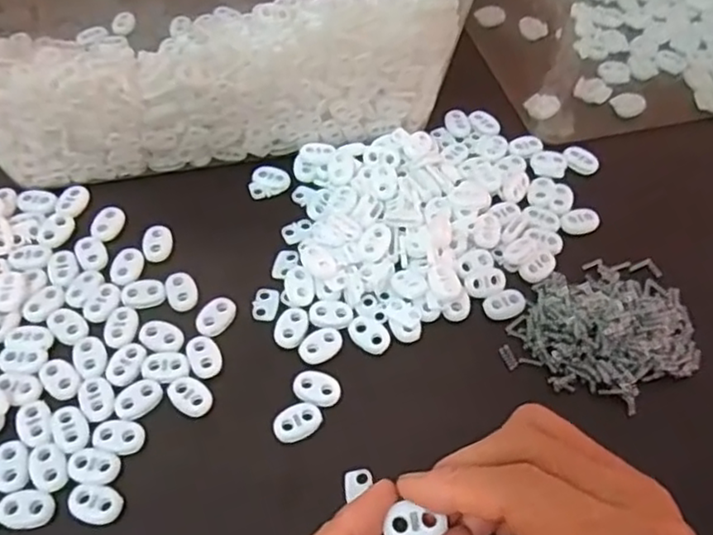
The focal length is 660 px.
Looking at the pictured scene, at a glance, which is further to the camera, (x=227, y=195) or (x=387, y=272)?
(x=227, y=195)

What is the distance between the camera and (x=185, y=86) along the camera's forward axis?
34.5 centimetres

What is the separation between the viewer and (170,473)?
294 millimetres

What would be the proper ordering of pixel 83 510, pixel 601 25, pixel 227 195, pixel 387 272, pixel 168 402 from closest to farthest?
1. pixel 83 510
2. pixel 168 402
3. pixel 387 272
4. pixel 227 195
5. pixel 601 25

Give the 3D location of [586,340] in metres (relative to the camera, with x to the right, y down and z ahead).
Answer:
(0.114, 0.036, 0.329)

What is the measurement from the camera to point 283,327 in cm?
33.6

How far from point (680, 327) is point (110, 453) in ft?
0.939

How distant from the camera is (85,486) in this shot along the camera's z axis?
0.286 metres

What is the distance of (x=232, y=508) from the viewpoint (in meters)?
0.288

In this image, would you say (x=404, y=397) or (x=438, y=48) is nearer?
(x=404, y=397)

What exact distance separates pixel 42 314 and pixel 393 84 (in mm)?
225

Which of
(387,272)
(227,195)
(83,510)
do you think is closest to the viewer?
(83,510)

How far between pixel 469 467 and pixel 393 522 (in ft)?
0.110

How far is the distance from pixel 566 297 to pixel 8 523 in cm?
27.7

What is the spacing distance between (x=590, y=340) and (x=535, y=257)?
0.187 feet

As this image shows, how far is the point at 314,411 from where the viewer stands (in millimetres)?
311

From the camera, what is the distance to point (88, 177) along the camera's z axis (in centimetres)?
39.1

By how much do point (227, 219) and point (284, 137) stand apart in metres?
0.061

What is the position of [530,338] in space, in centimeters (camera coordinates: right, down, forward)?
(8.8, 3.6, 33.7)

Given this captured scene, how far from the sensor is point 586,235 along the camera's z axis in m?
0.383

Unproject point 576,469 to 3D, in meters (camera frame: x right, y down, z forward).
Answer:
(0.072, 0.066, 0.218)

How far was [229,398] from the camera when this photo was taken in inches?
12.45
